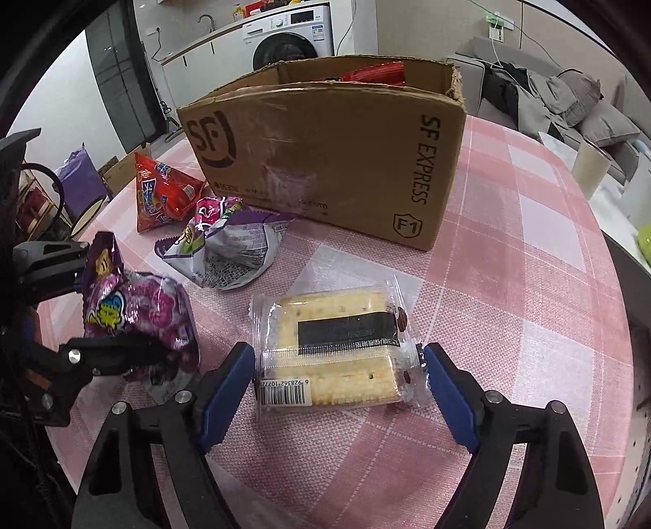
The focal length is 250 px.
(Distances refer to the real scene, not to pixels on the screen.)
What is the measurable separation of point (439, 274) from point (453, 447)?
0.098m

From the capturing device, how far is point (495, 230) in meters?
0.161

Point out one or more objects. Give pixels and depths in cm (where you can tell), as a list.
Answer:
- clear-wrapped cracker pack [338,350]
- pink checked worktop [529,285]: 13.2 cm

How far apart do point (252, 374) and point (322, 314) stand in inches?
1.68

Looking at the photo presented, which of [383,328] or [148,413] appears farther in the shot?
[383,328]

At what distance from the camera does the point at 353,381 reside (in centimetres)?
10.0

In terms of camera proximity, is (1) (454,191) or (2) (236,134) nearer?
(2) (236,134)

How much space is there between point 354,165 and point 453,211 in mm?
97

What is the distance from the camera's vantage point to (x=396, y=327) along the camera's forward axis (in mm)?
116

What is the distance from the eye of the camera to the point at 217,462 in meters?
0.091

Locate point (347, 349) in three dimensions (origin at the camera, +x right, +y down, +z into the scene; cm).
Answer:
(0.5, 3.0, 10.7)

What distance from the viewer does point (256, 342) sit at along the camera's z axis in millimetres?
120

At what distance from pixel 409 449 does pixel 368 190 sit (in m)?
0.133

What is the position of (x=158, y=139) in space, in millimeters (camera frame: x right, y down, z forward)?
(-1803, -1428, 1727)

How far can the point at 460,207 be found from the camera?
177 mm

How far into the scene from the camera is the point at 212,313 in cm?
14.0

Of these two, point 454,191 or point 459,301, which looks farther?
point 454,191

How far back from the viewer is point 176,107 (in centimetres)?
169.8
